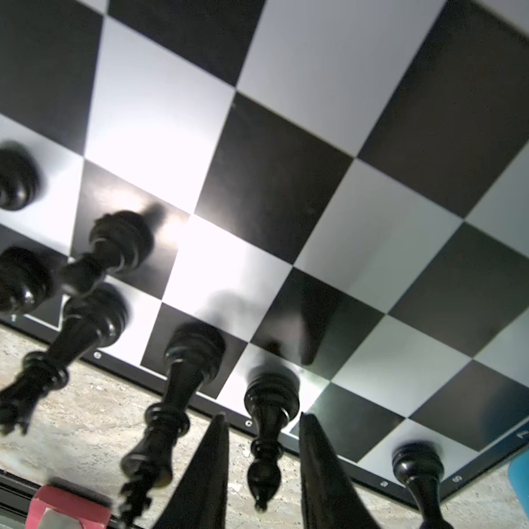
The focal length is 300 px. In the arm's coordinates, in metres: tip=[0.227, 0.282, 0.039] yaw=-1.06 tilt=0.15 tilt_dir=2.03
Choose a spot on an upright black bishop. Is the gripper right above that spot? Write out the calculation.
Upright black bishop: pixel (271, 389)
Where the gripper would land: (258, 430)
Offset right in the image ~ 0.003 m
Offset up in the image ~ 0.004 m
Image right, in the arm's axes = (cos(yaw), sin(yaw)) = (cos(-1.06), sin(-1.06)) = (0.489, -0.872)
Image up, in the arm's axes = (-sin(yaw), cos(yaw)) = (0.872, 0.489)
Move = offset right * image right + offset up * image up = 0.003 * (0.489, -0.872) + 0.004 * (0.872, 0.489) = (0.005, -0.001) m
Target = tip + move = (0.227, 0.282) + (0.005, -0.001) = (0.232, 0.281) m
Distance to move = sqrt(0.005**2 + (-0.001)**2) = 0.005 m
Lined up (within 0.02 m)? 0.005 < 0.02, so yes
